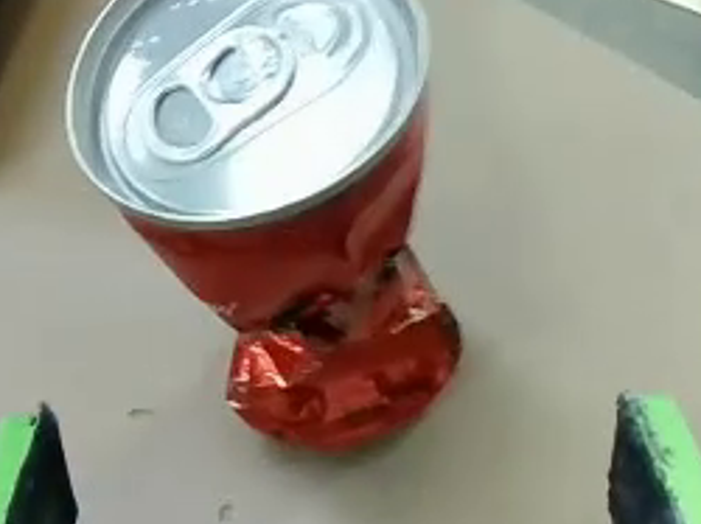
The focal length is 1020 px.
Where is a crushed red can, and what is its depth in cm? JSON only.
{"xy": [250, 79], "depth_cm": 14.3}
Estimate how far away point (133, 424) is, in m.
0.23
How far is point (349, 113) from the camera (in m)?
0.14
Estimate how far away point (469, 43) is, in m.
0.31
